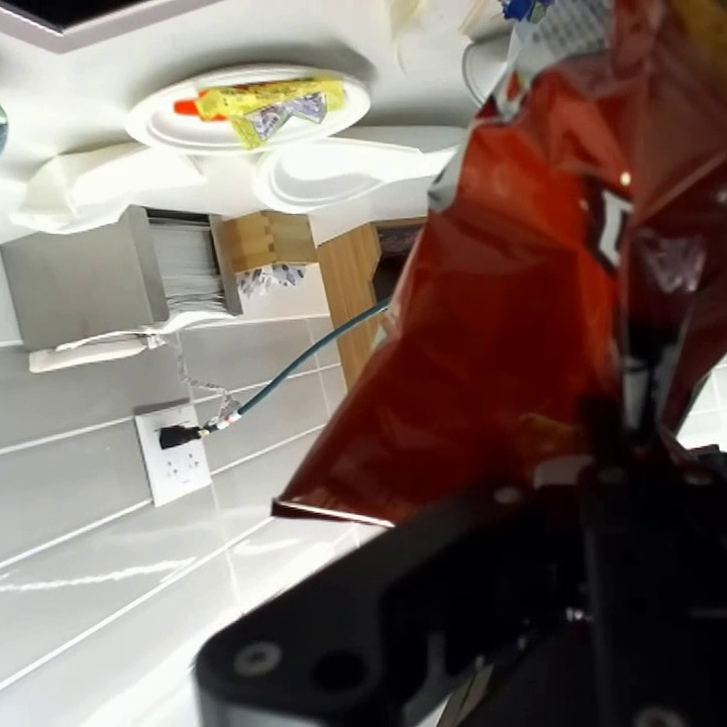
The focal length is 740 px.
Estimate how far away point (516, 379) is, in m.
0.150
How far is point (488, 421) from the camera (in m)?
0.152
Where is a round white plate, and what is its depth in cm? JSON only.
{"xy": [187, 134], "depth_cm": 49.2}
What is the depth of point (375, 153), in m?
0.598
